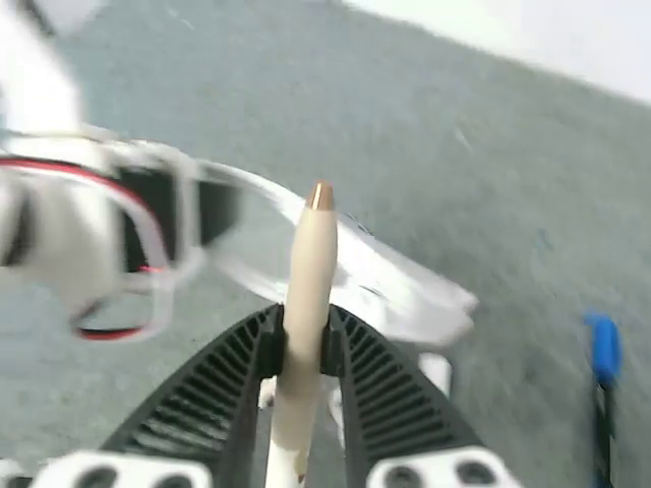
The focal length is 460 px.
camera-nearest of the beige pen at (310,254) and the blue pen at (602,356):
The beige pen.
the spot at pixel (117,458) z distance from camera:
0.075 m.
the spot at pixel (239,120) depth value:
0.498 m.
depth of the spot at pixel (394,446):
0.084 m.
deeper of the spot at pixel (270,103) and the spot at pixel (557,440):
The spot at pixel (270,103).
